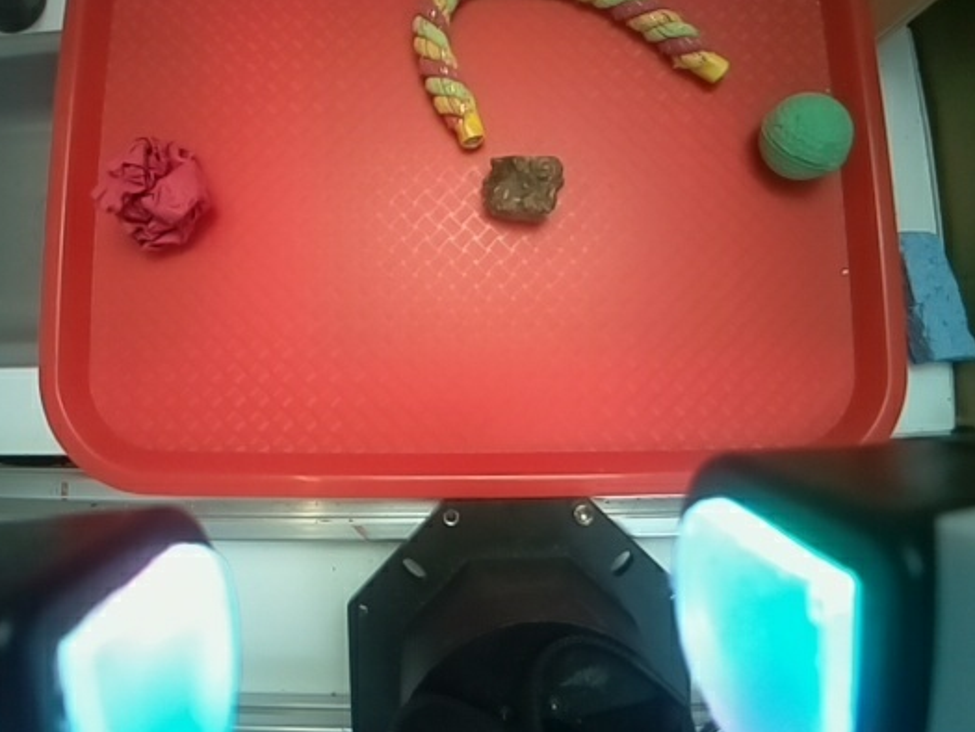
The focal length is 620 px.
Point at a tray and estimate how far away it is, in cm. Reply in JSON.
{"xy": [454, 376], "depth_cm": 29.7}
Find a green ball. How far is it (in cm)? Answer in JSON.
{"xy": [805, 132], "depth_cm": 27.6}
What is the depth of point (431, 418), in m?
0.295
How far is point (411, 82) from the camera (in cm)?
30.9
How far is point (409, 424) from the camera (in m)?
0.294
